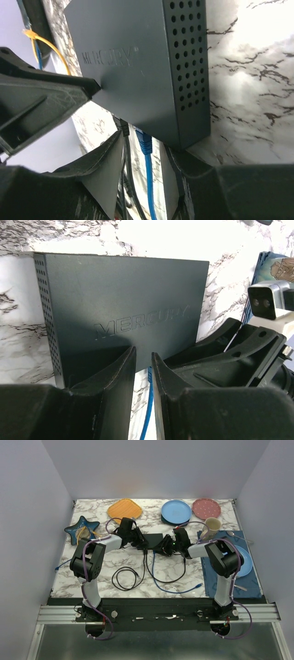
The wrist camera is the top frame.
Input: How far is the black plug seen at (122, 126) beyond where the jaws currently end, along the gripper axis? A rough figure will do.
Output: 3 cm.
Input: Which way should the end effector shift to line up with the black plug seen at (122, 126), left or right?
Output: Left.
